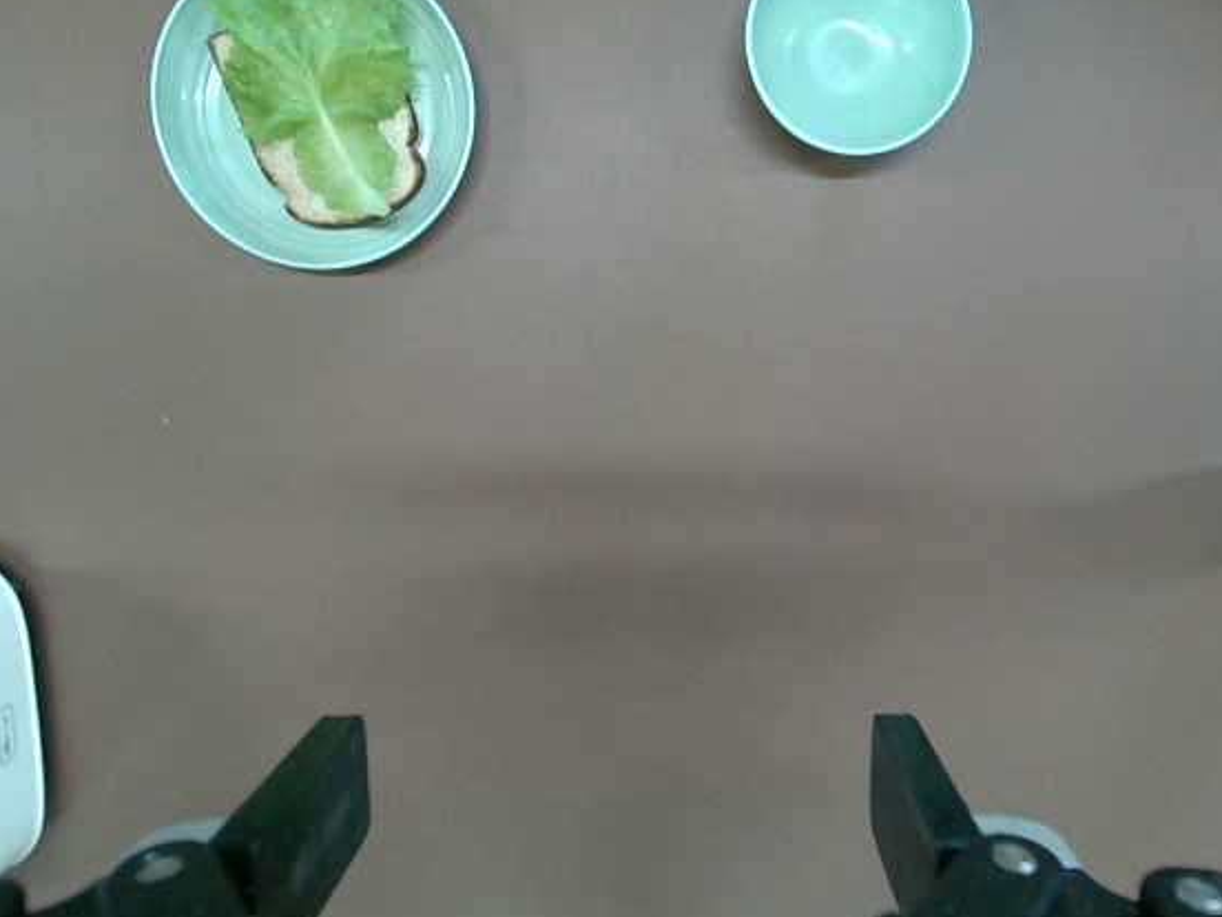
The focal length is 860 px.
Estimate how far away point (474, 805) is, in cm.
62.1
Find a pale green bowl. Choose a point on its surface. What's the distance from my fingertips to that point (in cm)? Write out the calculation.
Where the fingertips would meet: at (621, 735), depth ≈ 16.4 cm
Pale green bowl: at (857, 14), depth ≈ 53.3 cm
Forward = object depth - fingertip depth = 53.3 - 16.4 = 36.9 cm
Right of the fingertips ≈ 12.4 cm
Down from the fingertips ≈ -30.9 cm
Straight-line distance = sqrt(forward^2 + right^2 + down^2) = sqrt(36.9^2 + 12.4^2 + (-30.9)^2) = 49.7 cm
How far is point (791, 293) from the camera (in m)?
0.575
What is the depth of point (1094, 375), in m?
0.588
